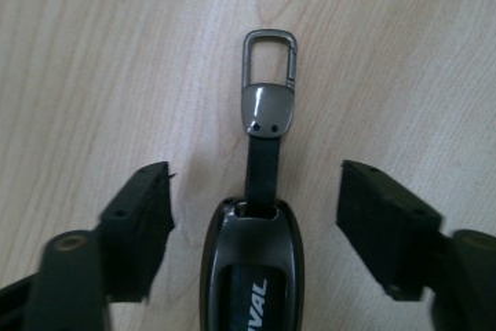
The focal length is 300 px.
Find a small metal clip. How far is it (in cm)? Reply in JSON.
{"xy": [267, 98], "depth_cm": 11.3}
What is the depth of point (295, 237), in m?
0.111
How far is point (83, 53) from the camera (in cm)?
12.6
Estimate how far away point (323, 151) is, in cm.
12.4
